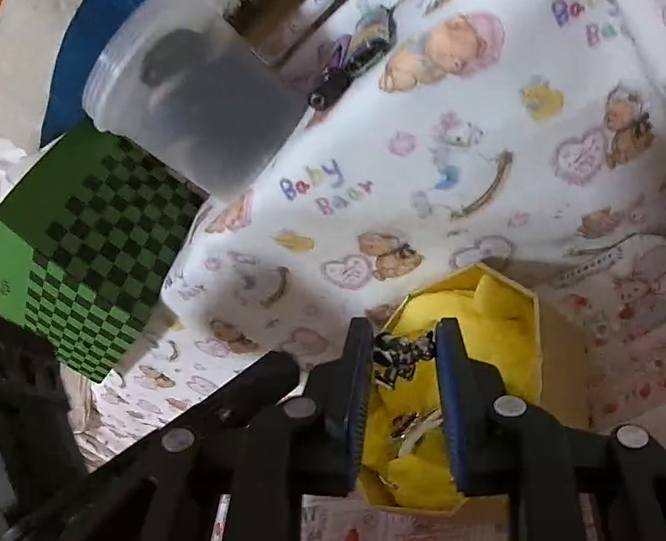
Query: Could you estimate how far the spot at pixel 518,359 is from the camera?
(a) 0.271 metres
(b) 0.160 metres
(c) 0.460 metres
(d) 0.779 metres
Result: (b) 0.160 metres
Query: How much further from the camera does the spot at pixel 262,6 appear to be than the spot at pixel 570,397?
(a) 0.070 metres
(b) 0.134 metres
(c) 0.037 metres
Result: (b) 0.134 metres
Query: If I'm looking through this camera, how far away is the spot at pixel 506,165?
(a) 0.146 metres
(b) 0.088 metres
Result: (a) 0.146 metres
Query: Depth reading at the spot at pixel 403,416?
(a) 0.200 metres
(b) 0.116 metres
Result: (a) 0.200 metres
